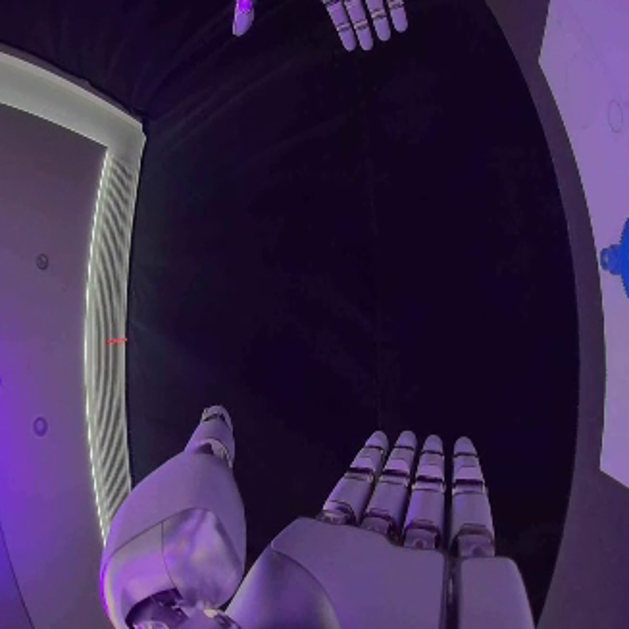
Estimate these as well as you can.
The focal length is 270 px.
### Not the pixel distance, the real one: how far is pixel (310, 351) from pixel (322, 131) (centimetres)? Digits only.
52.8

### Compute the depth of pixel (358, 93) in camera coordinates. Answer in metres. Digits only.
0.693

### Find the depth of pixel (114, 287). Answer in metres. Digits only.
1.056

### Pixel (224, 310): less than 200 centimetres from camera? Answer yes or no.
yes

